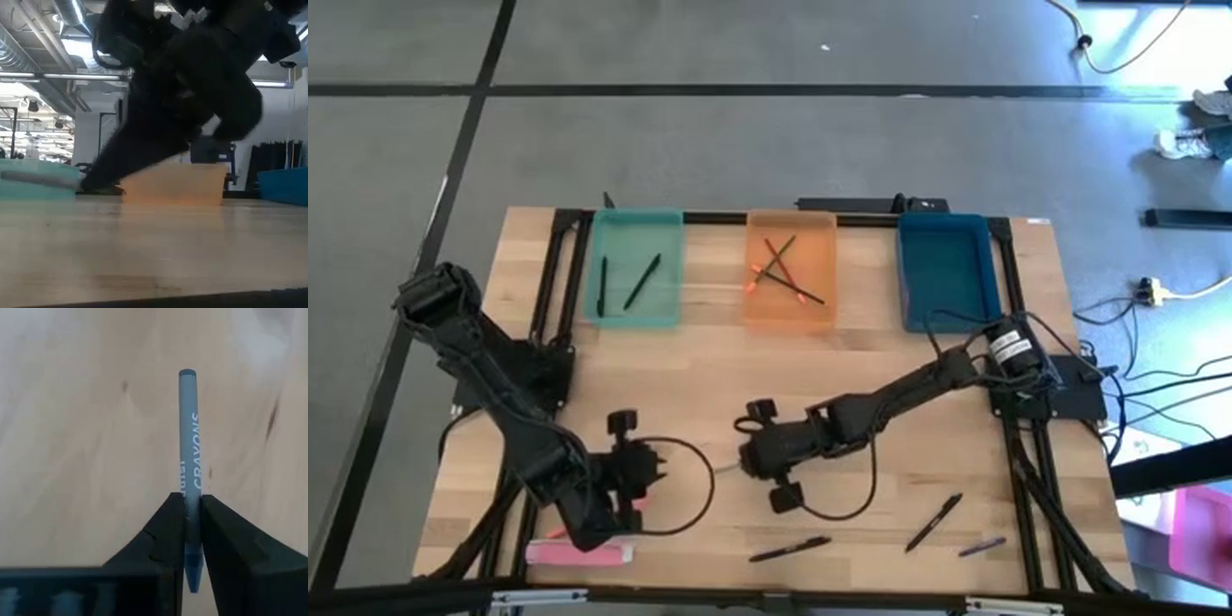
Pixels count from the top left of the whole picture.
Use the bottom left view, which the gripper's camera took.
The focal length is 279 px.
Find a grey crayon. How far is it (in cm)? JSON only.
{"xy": [187, 428], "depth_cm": 10.7}
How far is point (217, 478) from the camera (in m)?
0.15
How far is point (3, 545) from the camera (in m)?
0.12
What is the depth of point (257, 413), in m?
0.16
